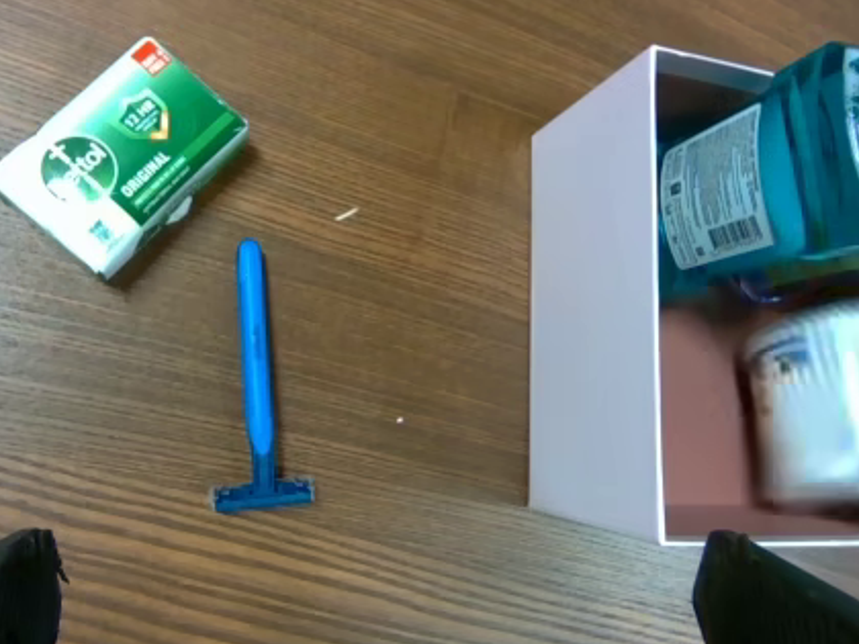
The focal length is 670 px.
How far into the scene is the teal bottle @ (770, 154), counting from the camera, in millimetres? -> 255 mm
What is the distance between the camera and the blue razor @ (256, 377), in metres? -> 0.275 m
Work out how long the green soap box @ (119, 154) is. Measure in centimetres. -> 8.7 cm
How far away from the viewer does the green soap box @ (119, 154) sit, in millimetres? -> 256 mm
